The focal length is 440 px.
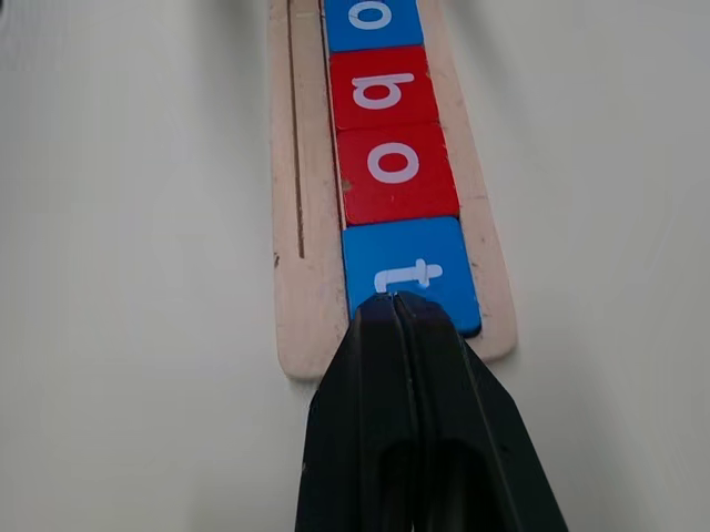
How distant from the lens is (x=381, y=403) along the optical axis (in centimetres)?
6.2

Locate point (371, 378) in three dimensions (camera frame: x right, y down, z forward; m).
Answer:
(0.003, 0.017, 0.066)

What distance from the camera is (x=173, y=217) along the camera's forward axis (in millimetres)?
125

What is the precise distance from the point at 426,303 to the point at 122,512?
0.083 m

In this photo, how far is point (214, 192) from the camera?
128mm

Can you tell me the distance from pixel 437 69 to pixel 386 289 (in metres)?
0.075

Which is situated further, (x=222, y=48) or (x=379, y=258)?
(x=222, y=48)

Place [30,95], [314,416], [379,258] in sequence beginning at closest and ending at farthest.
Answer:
[314,416] < [379,258] < [30,95]

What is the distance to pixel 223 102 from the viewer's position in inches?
5.54

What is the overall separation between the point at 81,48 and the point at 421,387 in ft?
0.546

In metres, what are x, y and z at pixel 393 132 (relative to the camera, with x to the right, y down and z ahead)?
(0.012, -0.038, 0.124)

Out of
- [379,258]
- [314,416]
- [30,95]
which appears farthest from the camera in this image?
[30,95]

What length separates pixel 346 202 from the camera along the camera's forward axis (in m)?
0.116

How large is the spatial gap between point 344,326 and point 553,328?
0.053 m

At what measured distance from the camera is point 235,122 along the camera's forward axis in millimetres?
137

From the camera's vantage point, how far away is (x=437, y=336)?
72 mm

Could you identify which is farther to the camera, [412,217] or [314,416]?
[412,217]

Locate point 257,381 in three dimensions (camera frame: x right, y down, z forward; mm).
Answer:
(-23, 29, 108)

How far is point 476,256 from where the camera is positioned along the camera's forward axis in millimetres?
112

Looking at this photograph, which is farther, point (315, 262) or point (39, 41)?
point (39, 41)

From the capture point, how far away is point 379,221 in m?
0.114

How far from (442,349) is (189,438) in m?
0.068

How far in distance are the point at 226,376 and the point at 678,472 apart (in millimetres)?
107
